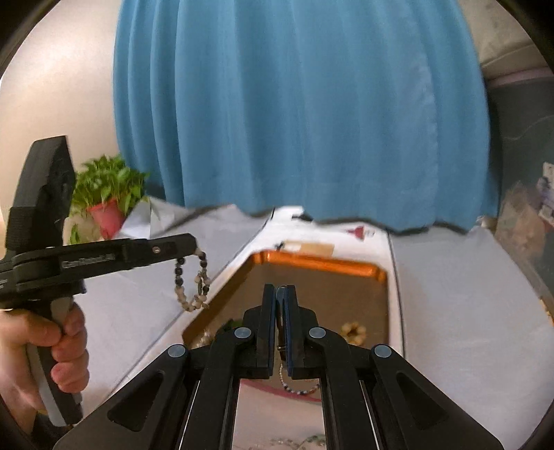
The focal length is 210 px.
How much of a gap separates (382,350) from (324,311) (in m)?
0.231

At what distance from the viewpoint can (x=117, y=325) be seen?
26.2cm

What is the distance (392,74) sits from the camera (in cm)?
29.1

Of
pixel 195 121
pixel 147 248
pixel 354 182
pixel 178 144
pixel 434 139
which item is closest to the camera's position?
pixel 147 248

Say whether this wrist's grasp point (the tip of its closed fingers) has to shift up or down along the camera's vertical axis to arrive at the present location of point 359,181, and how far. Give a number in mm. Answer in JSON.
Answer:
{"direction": "up", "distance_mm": 159}

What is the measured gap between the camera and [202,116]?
54.6cm

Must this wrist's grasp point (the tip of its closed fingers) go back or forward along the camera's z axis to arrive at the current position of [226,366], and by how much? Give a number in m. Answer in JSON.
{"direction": "back", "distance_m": 0.070}

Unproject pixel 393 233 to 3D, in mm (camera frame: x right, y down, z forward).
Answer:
(281, -1, 462)

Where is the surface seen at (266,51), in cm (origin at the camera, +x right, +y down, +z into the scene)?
(-2.9, -48.6, 41.1)

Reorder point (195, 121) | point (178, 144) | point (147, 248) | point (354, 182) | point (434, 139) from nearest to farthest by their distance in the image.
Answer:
point (147, 248), point (434, 139), point (354, 182), point (195, 121), point (178, 144)

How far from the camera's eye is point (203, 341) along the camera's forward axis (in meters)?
0.242

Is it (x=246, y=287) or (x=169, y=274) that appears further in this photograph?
(x=169, y=274)

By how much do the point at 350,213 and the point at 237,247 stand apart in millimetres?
281

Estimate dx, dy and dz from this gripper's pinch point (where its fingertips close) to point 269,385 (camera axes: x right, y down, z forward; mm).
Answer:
(-10, 123, 54)

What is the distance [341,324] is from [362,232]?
28.4 cm

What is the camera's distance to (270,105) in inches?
19.17

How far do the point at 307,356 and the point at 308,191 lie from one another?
0.475 m

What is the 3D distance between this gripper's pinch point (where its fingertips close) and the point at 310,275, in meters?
0.244

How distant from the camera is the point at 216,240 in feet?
1.719

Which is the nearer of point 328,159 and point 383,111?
point 383,111

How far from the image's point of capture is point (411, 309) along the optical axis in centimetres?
25.2

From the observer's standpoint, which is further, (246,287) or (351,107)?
(351,107)

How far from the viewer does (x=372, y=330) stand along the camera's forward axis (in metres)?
0.234

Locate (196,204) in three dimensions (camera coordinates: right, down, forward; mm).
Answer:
(-270, -100, 673)

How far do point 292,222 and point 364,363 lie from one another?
1.722 ft

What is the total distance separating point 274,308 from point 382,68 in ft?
1.575

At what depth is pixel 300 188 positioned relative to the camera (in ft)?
1.867
